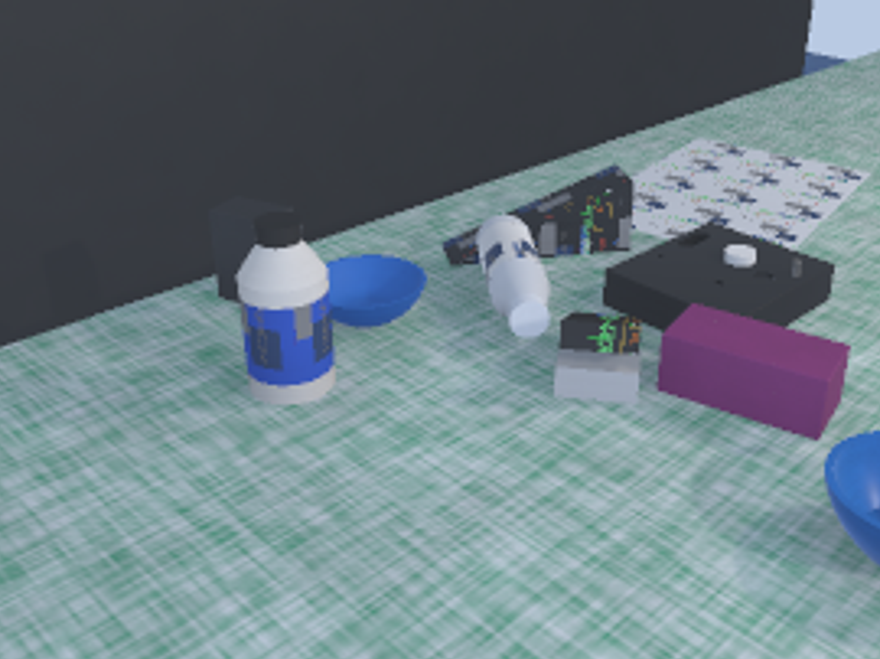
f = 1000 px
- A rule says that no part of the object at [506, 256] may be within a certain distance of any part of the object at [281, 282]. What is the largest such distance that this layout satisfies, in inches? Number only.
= 5
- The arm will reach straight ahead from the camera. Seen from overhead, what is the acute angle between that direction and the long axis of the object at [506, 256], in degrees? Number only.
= 4
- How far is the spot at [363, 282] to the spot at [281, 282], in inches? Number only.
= 7
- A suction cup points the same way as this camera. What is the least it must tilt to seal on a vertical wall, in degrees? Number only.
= 29
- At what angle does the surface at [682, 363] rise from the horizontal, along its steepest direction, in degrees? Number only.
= 90
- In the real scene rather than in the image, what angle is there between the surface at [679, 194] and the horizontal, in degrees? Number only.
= 0
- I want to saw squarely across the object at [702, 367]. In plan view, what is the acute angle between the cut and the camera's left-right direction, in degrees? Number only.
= 54
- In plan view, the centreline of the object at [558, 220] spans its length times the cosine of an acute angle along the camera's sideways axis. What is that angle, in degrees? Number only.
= 10
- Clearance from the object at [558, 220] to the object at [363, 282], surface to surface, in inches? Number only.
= 3
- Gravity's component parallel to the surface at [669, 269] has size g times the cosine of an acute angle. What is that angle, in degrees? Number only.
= 90
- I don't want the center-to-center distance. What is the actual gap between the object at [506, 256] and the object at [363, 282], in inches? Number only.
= 2
